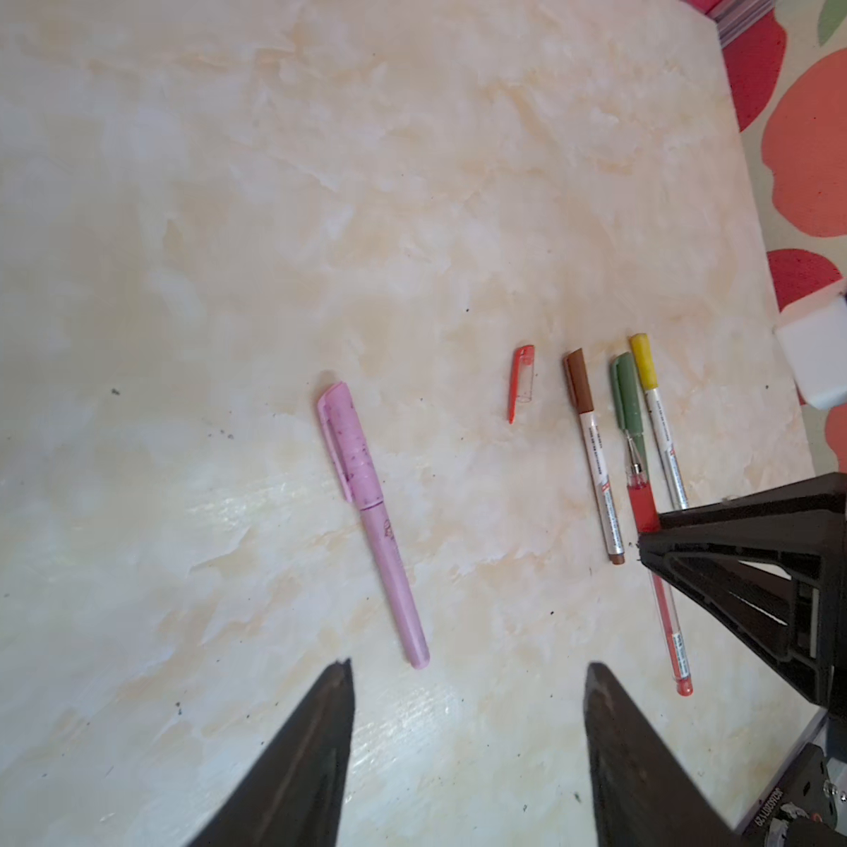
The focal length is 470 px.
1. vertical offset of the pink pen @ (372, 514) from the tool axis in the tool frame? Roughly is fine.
down 0.06 m
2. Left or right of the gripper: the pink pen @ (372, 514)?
left
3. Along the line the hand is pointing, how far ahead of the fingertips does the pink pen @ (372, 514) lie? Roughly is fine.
0.13 m
